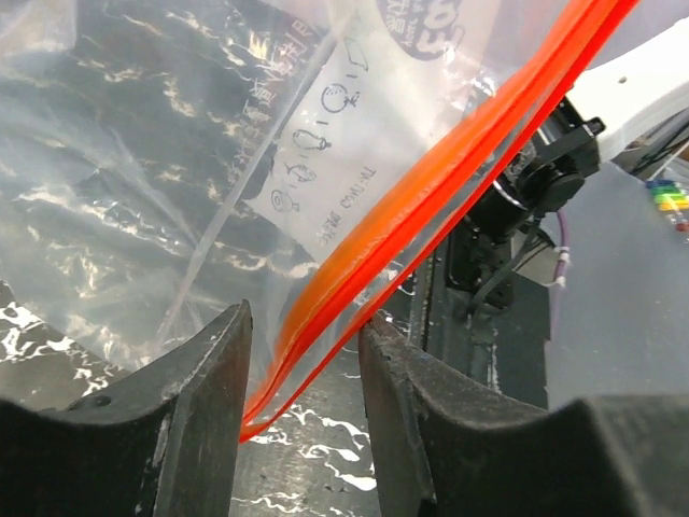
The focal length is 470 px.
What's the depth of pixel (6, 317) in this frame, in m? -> 0.286
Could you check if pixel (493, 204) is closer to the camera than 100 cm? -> yes
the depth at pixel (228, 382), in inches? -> 4.6
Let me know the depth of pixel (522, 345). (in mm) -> 436
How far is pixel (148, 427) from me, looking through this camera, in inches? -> 2.4
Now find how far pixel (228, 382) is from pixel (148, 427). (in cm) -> 5.7
